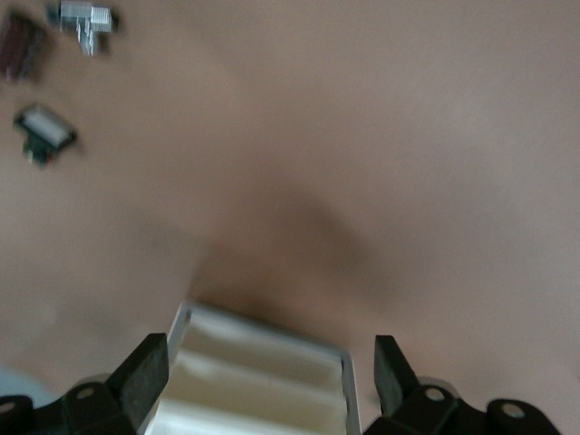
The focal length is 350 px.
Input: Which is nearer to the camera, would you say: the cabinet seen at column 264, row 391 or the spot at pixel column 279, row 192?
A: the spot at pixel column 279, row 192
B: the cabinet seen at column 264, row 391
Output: A
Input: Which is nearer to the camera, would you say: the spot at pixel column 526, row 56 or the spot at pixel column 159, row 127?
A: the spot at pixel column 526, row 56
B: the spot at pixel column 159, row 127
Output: A
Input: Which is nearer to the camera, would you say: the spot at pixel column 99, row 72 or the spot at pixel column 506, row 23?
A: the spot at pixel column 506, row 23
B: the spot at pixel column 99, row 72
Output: A
